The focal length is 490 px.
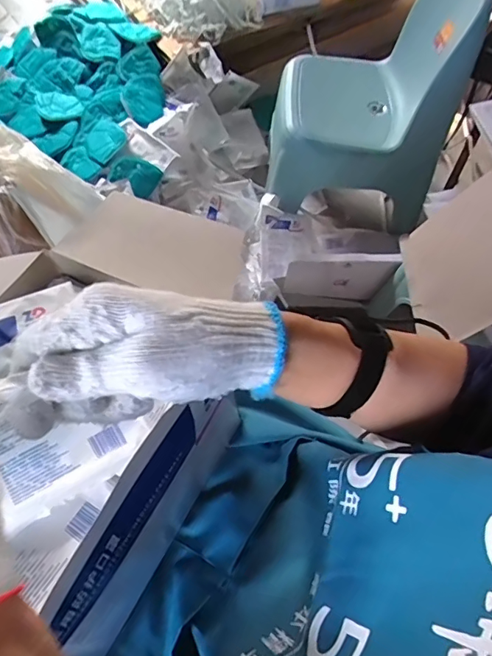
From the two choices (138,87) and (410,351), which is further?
(138,87)

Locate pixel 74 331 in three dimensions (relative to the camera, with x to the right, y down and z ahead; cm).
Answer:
(-9.0, 0.2, 25.3)

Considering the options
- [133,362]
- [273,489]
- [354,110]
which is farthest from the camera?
[354,110]

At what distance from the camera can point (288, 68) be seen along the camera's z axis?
1.233m

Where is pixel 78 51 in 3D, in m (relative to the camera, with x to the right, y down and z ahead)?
(-0.466, -0.766, 1.369)

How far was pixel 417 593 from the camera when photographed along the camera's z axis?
25.0 cm

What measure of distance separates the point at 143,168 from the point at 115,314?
1.020 m

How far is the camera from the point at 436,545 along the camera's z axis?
255mm

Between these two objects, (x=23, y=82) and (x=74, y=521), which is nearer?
(x=74, y=521)

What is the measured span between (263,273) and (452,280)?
488mm

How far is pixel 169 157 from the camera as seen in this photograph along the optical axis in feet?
3.950

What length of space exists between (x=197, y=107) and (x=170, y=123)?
0.449ft

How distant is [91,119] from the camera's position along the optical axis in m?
1.261

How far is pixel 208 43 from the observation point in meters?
1.376

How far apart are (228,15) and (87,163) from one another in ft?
1.996

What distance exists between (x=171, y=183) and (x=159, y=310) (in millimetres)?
1032

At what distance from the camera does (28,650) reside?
0.219 meters

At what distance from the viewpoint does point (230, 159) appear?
1.462 meters

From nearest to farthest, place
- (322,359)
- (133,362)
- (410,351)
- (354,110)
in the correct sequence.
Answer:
(133,362), (322,359), (410,351), (354,110)

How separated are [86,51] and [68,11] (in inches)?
6.26

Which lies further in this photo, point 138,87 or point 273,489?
point 138,87

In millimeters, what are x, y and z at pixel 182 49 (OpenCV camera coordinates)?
(-172, -747, 1335)

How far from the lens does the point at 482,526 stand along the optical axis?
237mm
